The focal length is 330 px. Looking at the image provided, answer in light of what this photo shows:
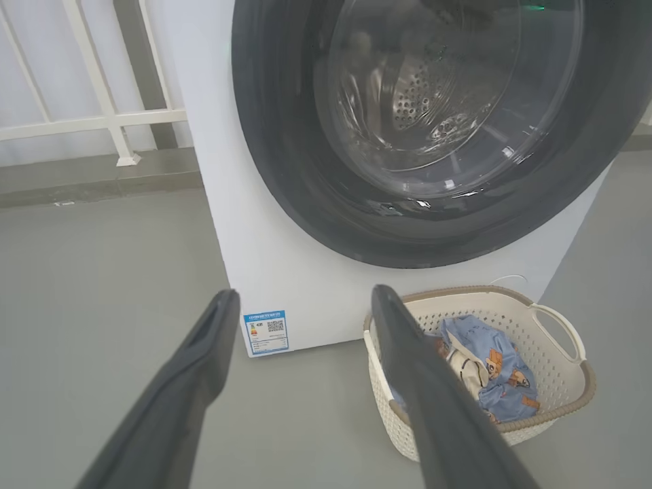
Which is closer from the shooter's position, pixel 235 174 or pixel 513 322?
pixel 235 174

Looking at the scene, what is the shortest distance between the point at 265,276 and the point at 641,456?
0.61 metres

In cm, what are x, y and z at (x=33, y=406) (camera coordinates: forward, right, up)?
(52.4, -48.8, -27.2)

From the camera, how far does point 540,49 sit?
39.2 centimetres

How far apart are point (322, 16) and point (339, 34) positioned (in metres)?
0.03

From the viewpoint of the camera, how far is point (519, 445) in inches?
19.44

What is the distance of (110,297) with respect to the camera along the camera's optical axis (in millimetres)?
725

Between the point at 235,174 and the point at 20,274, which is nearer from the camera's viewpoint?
the point at 235,174

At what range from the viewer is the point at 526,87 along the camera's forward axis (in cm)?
42.9

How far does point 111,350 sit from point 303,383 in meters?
0.37

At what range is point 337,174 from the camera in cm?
39.8

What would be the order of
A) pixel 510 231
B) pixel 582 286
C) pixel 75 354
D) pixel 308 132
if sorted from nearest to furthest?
1. pixel 308 132
2. pixel 510 231
3. pixel 75 354
4. pixel 582 286

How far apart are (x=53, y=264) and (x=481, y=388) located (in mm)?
987

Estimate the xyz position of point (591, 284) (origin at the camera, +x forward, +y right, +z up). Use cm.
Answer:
(76.8, 60.8, -9.1)

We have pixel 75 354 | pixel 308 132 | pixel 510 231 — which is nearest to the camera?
pixel 308 132

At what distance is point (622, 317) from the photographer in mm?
692

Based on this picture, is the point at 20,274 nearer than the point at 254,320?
No

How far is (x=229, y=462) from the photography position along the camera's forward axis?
47.6cm

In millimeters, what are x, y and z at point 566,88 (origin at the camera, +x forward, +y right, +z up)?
(395, 289, 188)

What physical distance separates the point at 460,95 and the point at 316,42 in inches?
8.71

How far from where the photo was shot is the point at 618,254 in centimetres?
85.7

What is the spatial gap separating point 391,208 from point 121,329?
58.6cm

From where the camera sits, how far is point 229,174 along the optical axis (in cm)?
38.3
